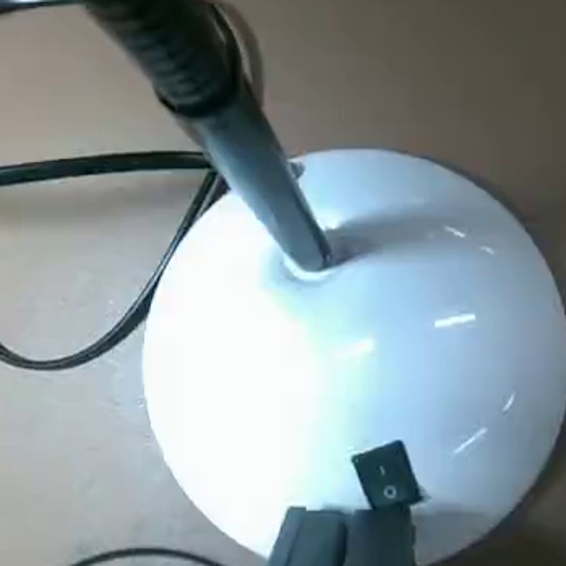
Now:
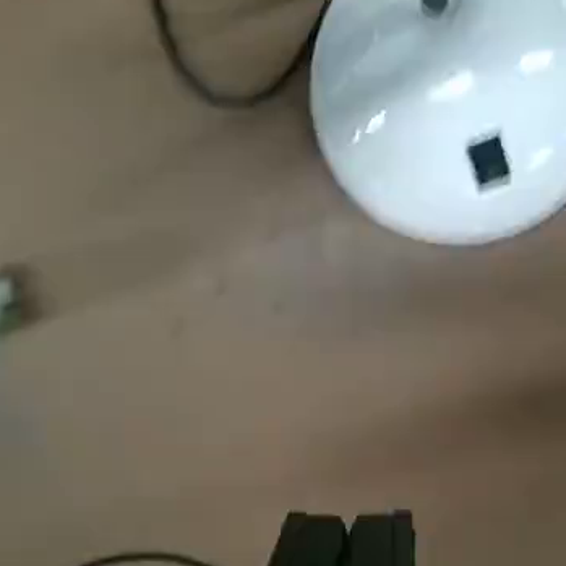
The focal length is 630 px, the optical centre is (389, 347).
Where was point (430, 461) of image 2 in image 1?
out of view
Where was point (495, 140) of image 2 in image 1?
[397, 446]
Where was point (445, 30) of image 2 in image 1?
[326, 293]
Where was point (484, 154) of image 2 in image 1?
[380, 465]
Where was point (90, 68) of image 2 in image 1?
out of view
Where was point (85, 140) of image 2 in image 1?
out of view
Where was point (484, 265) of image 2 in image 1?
out of view
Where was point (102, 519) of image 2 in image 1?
out of view
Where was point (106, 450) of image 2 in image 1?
out of view
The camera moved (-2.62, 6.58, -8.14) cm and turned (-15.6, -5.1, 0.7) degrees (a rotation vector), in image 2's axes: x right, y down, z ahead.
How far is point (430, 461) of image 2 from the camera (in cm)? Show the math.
Match in image 1: out of view, so can't triangulate
Depth by eye ~ 32.5 cm
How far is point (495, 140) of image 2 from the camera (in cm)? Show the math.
Match in image 1: (397, 446)
Lens distortion: small
Without the rotation = (397, 446) rotated by (15.6, 5.1, -0.7) degrees = (454, 273)
Disparity in y = 273 - 140 = 133 px
Pixels from centre = 273 - 347 = -74 px
Depth = (focal length * move down - pixels from centre * move ahead) / disparity = (630 * 6.58 - (-74) * (-8.14)) / 133 = (4145.4 - 602.36) / 133 = 3543.04 / 133 = 26.6 cm
